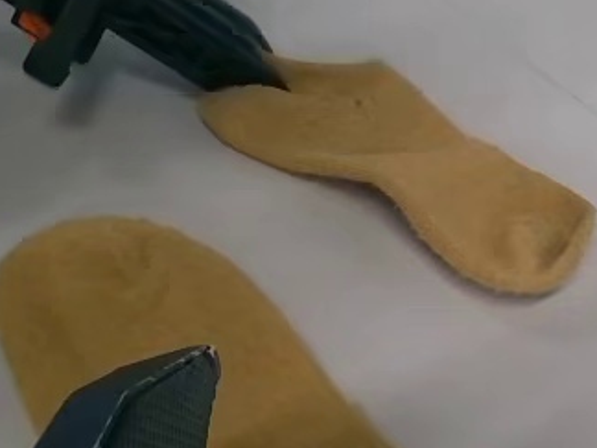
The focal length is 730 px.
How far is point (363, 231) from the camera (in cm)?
25.8
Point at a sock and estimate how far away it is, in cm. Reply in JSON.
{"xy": [502, 222], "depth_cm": 27.6}
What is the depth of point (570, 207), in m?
0.289
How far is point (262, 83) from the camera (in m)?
0.296
